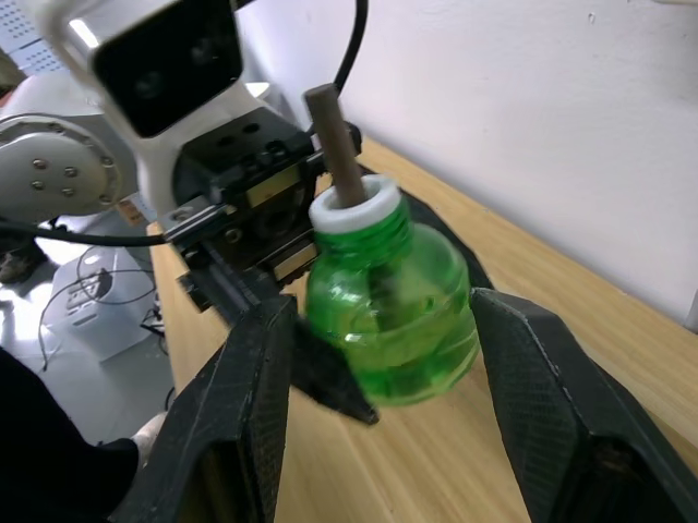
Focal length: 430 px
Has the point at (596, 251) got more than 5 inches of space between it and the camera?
Yes.

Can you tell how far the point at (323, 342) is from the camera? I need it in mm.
109 millimetres.

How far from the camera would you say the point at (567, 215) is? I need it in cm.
29.4 centimetres.

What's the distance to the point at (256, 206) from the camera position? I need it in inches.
5.4 inches.

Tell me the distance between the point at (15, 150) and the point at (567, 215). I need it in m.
0.316 metres.

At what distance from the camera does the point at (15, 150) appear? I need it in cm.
18.0 centimetres.

